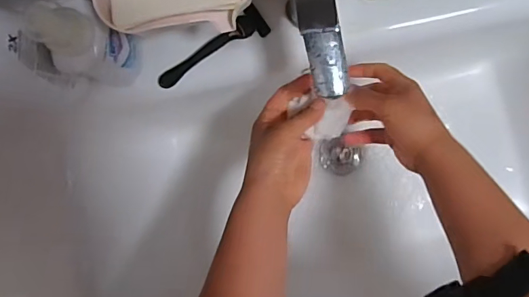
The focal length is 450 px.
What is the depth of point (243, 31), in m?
0.497
